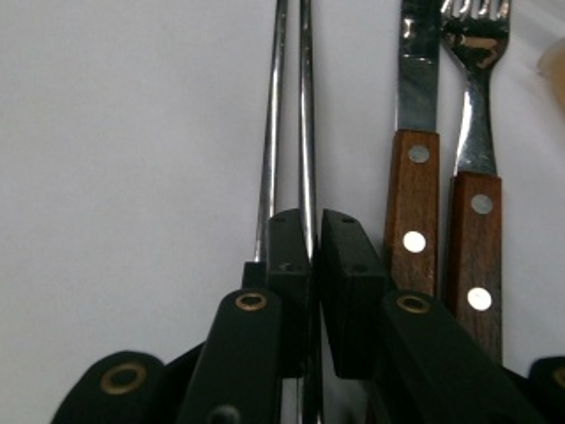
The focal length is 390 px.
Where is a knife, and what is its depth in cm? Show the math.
Location: (410, 228)
Opposite edges: (392, 146), (436, 147)
Size in pixels = sqrt((436 - 392)**2 + (147 - 146)**2) = 44 px
Physical size ~ 1.3 cm
Depth = focal length * physical size / size in pixels = 390 * 1.3 / 44 = 11.5 cm
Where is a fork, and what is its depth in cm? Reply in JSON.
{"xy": [475, 23], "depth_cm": 13.4}
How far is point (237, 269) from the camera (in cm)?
11.5
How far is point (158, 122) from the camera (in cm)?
13.3
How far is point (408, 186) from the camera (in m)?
0.11
